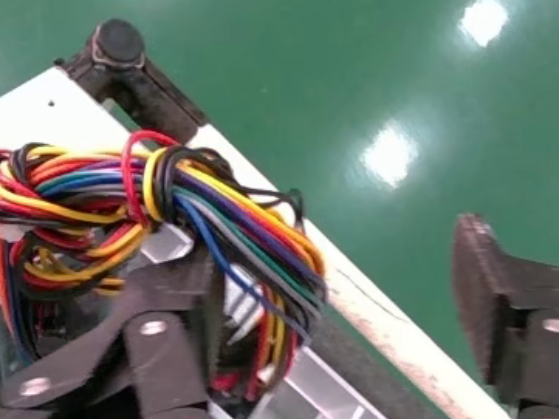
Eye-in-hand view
**depth from camera for the surface at <318, 53>
Answer in feet. Digits only.**
5.0

**How much farther from the viewer is the surface at <530, 67> than the surface at <384, 391>? Answer in feet. Digits only.**
4.8

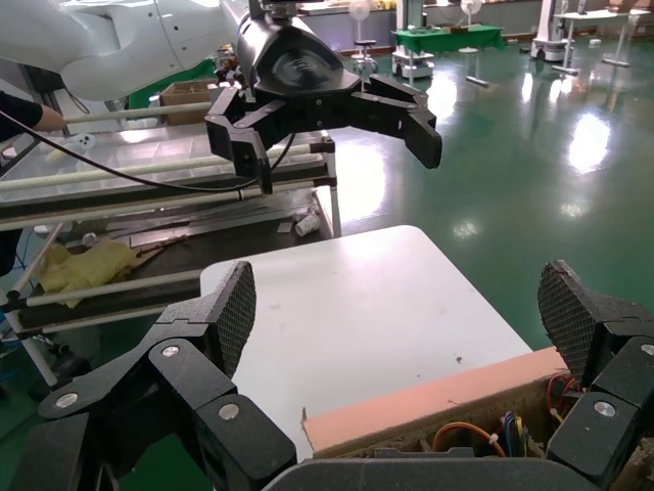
**depth from camera for the white table at <359, 306>
Answer in feet. Digits only.**
3.4

**How much farther from the viewer is the surface at <19, 412> than the surface at <635, 323>? Answer in feet. Digits only.**
4.9

